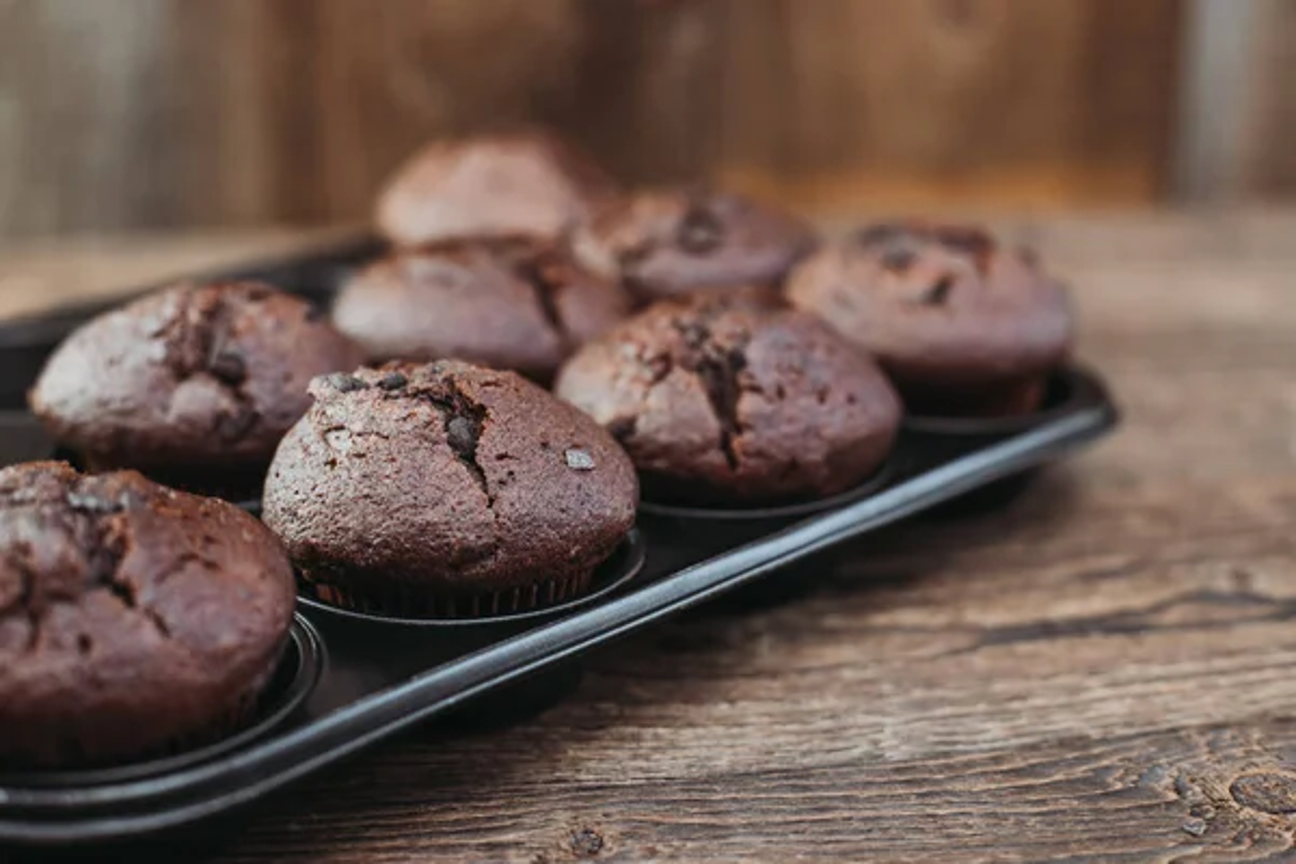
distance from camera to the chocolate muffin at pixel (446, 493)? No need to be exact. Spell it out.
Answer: Twenty inches.
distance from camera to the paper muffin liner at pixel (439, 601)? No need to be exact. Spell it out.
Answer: Twenty inches.
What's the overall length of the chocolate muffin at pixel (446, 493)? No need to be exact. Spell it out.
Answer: Three inches.
